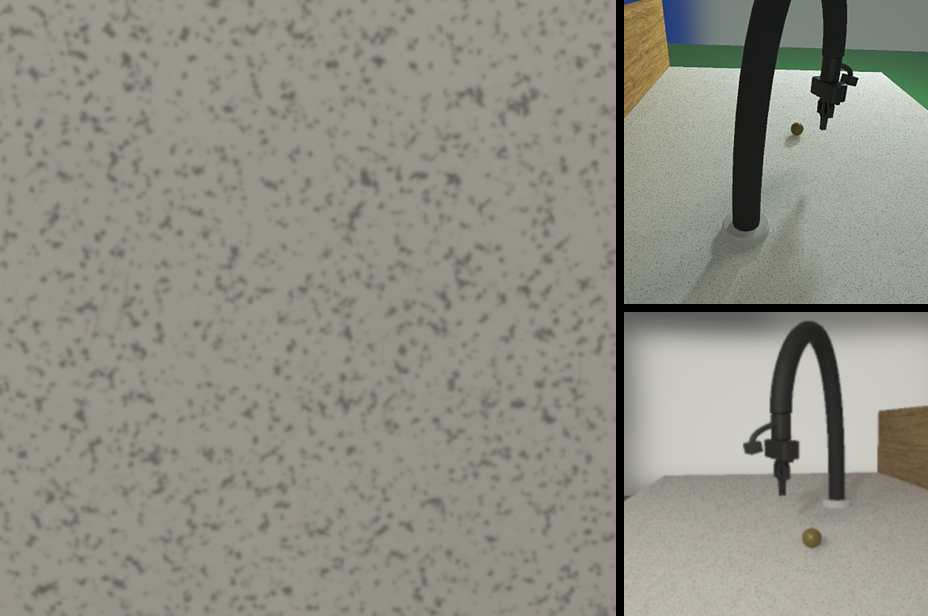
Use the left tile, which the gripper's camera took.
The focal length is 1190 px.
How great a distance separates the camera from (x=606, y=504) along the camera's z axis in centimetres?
20.6

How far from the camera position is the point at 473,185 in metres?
0.189

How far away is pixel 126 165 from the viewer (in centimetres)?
18.4

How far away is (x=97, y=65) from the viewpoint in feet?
0.588
